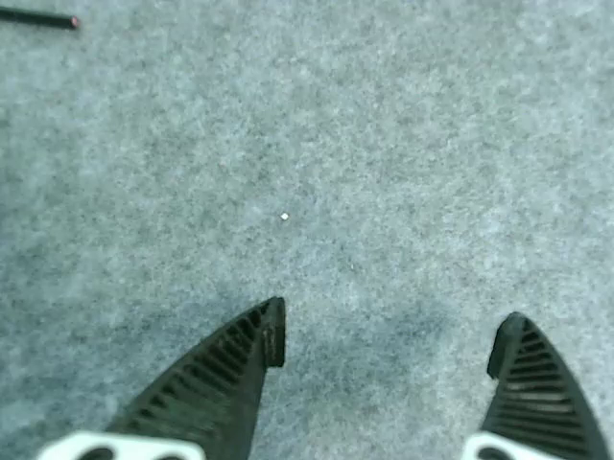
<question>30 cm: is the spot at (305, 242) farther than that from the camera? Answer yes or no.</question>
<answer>no</answer>
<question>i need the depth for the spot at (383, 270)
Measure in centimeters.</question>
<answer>13.8 cm</answer>
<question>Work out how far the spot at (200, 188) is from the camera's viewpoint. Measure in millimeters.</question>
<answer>138 mm</answer>
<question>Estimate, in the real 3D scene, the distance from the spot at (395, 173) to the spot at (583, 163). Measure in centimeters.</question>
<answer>6.4 cm</answer>
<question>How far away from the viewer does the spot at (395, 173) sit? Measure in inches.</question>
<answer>5.6 in</answer>
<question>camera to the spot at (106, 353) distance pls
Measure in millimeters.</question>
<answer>130 mm</answer>
